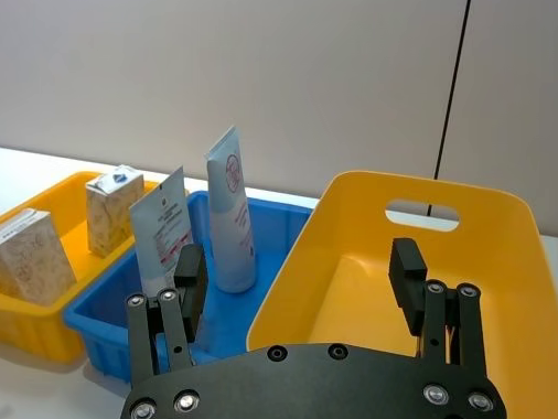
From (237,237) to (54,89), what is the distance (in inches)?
20.26

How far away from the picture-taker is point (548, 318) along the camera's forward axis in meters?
0.32

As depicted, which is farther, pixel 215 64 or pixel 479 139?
pixel 215 64

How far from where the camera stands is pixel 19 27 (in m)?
0.70

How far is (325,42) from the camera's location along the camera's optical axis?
1.824 ft

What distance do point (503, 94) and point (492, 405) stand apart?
1.667 ft

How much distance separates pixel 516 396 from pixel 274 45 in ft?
1.58

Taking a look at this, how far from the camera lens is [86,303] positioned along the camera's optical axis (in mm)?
373

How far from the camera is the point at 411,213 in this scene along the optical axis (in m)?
0.65

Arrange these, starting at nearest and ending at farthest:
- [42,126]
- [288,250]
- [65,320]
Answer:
1. [65,320]
2. [288,250]
3. [42,126]

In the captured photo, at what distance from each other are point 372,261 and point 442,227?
14.5 centimetres

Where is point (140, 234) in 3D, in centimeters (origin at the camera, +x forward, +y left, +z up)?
(31.2, 9.9, -1.8)

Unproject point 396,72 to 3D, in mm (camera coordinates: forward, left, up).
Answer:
(549, -150, 176)

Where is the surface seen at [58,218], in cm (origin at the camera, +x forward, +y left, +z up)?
(55.4, 28.2, -1.2)

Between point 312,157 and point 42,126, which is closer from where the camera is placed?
point 312,157

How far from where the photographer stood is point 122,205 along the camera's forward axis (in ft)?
1.65

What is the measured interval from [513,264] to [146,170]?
595 millimetres

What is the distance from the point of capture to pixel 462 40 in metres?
0.51

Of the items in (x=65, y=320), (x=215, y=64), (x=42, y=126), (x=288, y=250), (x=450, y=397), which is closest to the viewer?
(x=450, y=397)

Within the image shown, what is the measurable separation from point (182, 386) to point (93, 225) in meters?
0.43

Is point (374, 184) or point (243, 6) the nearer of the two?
point (374, 184)

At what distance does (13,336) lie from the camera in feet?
1.33

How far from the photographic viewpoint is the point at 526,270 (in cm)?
38.5
